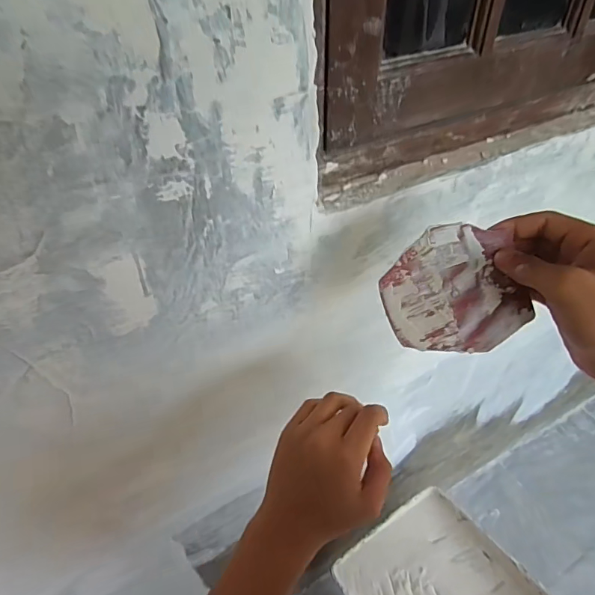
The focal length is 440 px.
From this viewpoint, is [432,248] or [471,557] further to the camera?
[471,557]

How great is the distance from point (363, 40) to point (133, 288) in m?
0.267

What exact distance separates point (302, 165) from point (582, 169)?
0.423 m

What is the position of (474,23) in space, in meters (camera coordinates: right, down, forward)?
(0.162, -0.252, 0.395)

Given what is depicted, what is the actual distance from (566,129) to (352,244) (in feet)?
1.002

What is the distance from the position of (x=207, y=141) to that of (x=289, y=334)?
236 mm

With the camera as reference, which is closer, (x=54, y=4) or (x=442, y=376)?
(x=54, y=4)

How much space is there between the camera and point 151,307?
14.35 inches

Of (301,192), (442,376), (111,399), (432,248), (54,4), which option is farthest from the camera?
(442,376)

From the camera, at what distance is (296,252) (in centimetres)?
40.5

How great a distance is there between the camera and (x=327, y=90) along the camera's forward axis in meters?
0.357

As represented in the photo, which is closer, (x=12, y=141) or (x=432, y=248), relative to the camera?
(x=12, y=141)

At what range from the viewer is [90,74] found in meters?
0.244

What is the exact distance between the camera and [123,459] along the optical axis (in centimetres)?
47.2

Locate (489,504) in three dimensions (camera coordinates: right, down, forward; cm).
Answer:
(56.9, 60.8, 133.4)

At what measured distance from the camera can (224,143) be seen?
1.010 feet

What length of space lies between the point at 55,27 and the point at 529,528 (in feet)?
4.904

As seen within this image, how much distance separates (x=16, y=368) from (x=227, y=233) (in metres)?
0.189

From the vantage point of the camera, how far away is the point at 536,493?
1.317 metres

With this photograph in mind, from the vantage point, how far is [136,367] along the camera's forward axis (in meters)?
0.403

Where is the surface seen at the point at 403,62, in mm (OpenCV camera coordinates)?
(94, -210, 386)

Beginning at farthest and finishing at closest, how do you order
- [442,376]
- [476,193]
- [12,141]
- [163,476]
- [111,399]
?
[442,376] → [163,476] → [476,193] → [111,399] → [12,141]

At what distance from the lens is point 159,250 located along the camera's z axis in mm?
336
